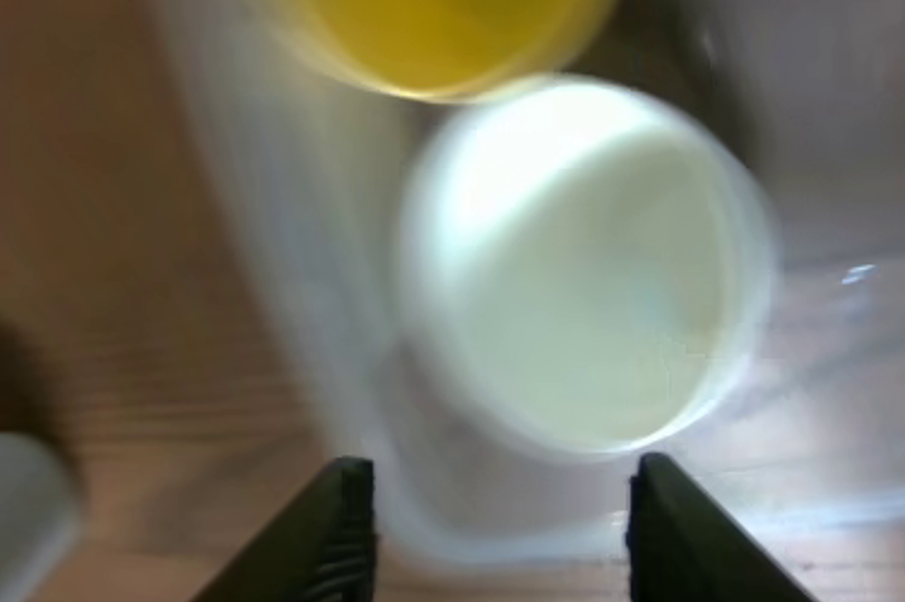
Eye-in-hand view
Where, left or right, would the white cup near <590, 244> be in a top-bottom flipped copy of the picture?
right
Would panning the wrist camera slightly right bring the white cup near <590, 244> nearer the image centre?
yes
